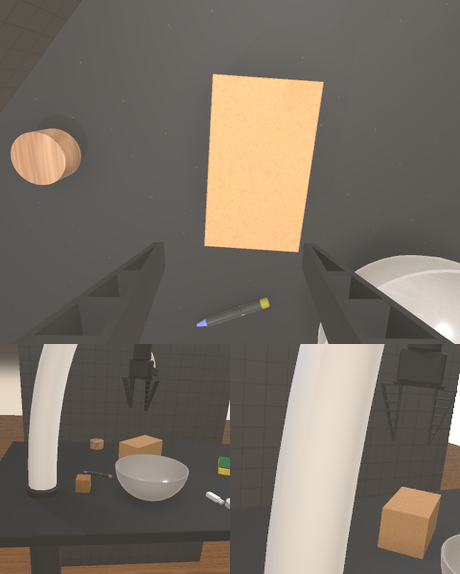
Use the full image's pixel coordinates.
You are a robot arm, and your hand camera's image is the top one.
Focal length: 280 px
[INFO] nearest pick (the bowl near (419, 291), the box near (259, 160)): The box
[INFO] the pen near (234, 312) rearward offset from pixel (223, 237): 10.0cm
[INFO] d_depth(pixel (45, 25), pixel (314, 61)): 43.0cm
